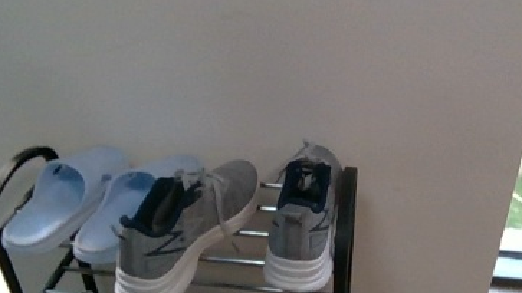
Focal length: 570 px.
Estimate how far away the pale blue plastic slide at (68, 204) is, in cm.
70.2
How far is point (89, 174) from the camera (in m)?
0.701
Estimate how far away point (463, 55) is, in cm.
62.6
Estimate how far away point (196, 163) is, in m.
0.761
